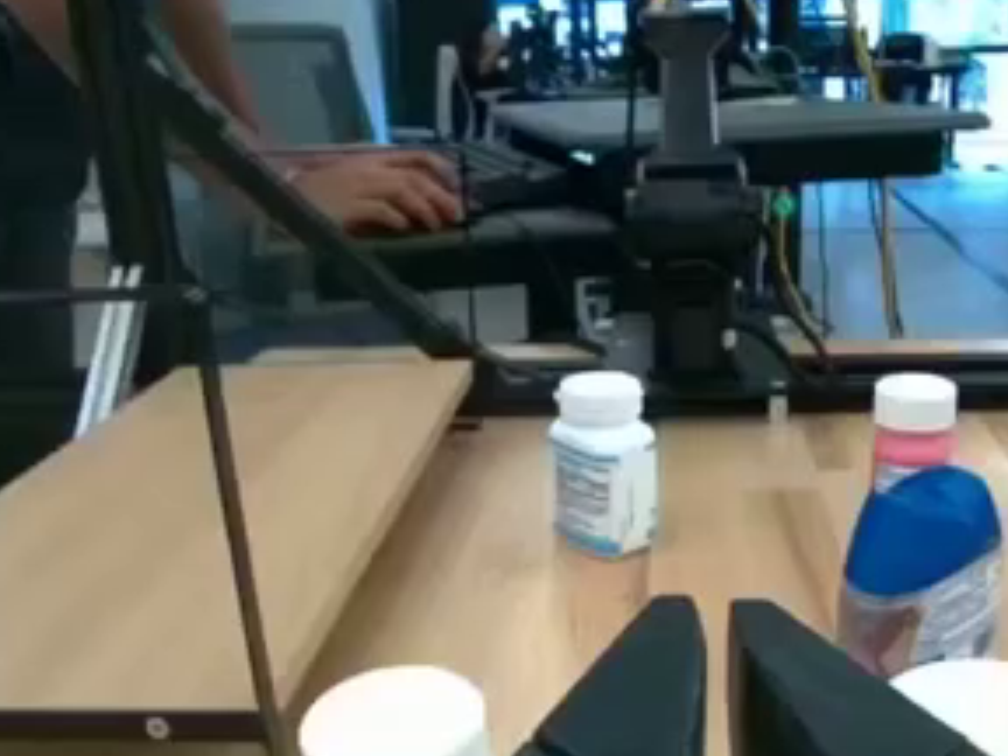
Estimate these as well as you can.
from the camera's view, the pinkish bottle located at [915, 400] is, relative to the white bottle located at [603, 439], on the right.
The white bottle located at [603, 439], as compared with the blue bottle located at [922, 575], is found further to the left in the image.
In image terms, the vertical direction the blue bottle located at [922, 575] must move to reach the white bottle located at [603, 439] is up.
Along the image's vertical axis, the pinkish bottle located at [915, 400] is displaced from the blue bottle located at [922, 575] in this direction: up.
